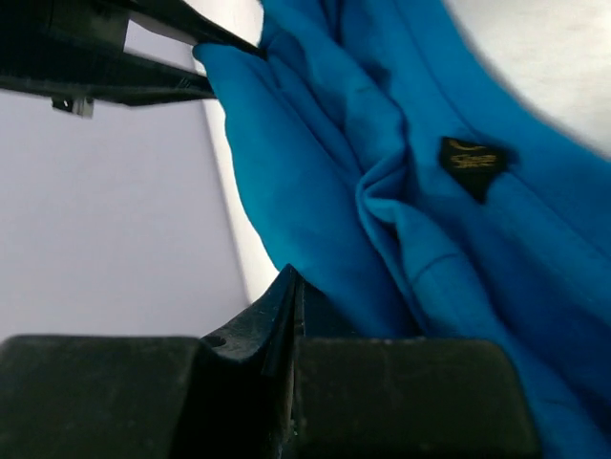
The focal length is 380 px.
<question>what depth is the spot at (311,268) at
(Unit: meters)</question>
<answer>Approximately 0.117 metres</answer>
<question>the spot at (505,328) vs the spot at (119,218), which is further away</question>
<answer>The spot at (119,218)</answer>
<question>At what distance from the camera does the spot at (56,237) appear? (Unit: meters)</question>
<answer>Approximately 0.510 metres</answer>
<question>In terms of distance to the camera, which is greater: the spot at (550,344) or the spot at (216,286)?</question>
<answer>The spot at (216,286)</answer>
<question>What's the range from the camera to the spot at (219,269)? (Unit: meters)</question>
<answer>Approximately 0.592 metres</answer>
<question>Quick check: how far is the spot at (219,269) from the spot at (550,344)? (Unit: meters)</question>
<answer>Approximately 0.550 metres</answer>
<question>How far is the spot at (505,328) located from the spot at (56,237)? (Unit: meters)</question>
<answer>Approximately 0.582 metres</answer>
